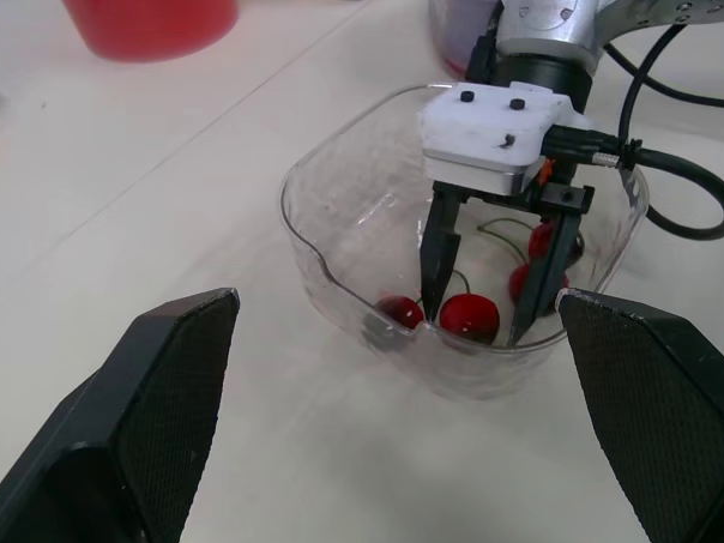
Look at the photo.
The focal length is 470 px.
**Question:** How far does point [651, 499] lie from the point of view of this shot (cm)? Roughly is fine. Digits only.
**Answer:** 7

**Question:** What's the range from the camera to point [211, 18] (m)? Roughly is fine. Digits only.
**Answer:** 0.45

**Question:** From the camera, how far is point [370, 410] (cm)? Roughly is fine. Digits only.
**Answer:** 24

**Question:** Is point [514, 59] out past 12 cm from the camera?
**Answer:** yes

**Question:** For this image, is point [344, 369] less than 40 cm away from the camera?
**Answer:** yes

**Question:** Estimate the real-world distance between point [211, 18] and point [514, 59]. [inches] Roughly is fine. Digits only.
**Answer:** 14

